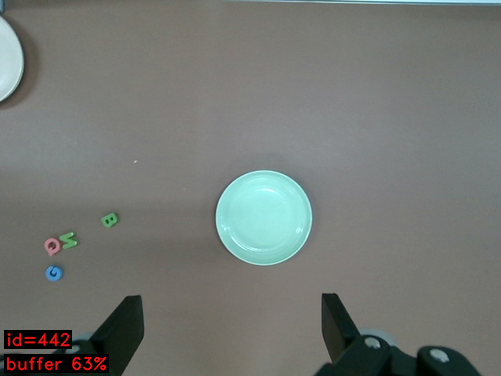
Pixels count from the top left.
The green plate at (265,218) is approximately 0.200 m in width.
